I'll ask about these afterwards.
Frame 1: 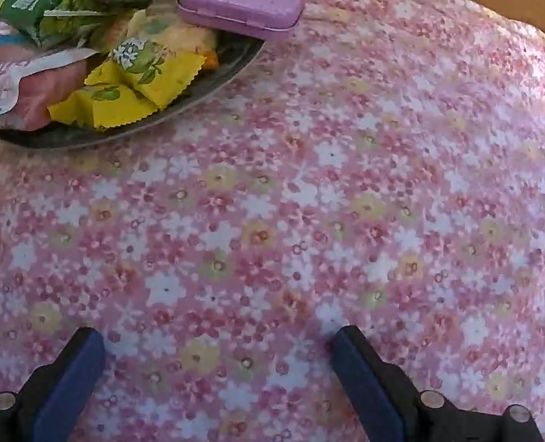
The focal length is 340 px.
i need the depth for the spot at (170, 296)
~11.1 centimetres

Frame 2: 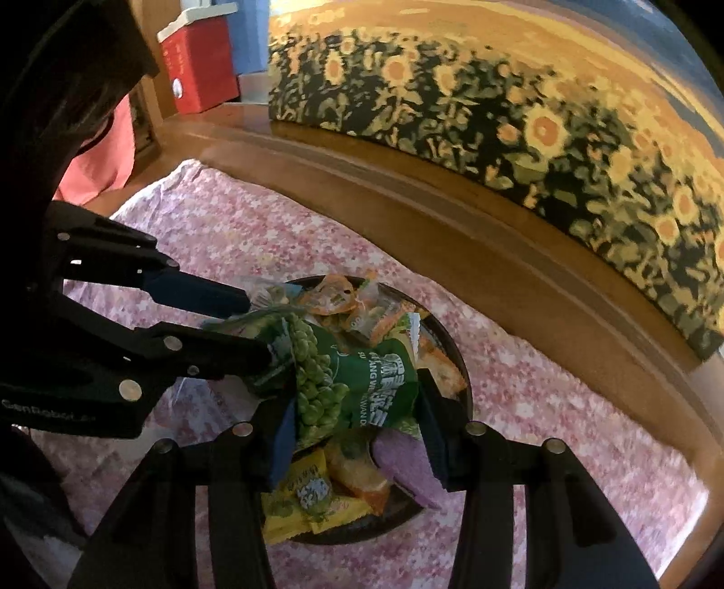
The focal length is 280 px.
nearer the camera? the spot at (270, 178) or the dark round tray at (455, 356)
The dark round tray at (455, 356)

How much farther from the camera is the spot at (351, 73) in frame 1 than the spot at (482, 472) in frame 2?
10.7 centimetres

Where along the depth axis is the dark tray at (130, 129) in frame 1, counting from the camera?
~11.9 centimetres

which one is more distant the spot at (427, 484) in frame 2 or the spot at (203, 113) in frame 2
The spot at (203, 113) in frame 2

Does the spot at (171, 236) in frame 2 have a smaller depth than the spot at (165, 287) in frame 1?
Nope

